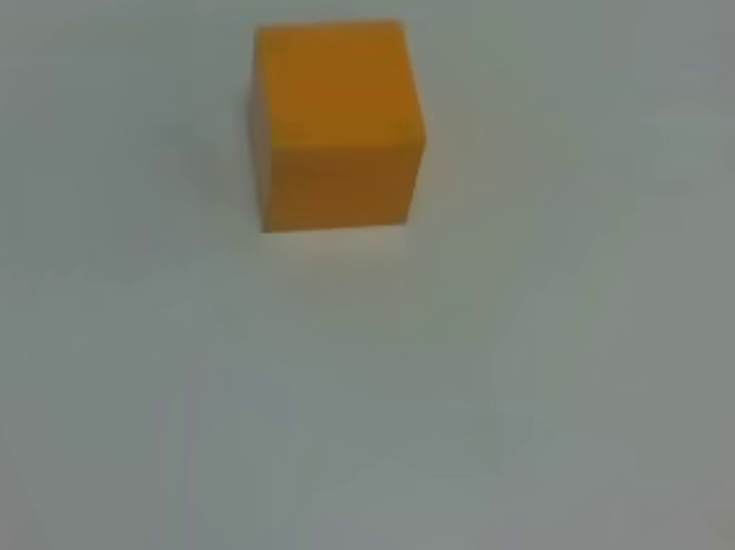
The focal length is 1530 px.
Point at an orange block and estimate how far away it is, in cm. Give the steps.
Position in the image: (338, 122)
Endpoints: (332, 23), (343, 225)
Size in pixels = √((343 − 332)² + (225 − 23)²) = 202 px
Real size ≈ 5.4 cm
Depth = focal length × real size / size in pixels = 1530 × 5.4 / 202 = 40.9 cm
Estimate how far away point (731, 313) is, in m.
0.412
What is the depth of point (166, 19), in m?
0.454
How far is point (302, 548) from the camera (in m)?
0.365
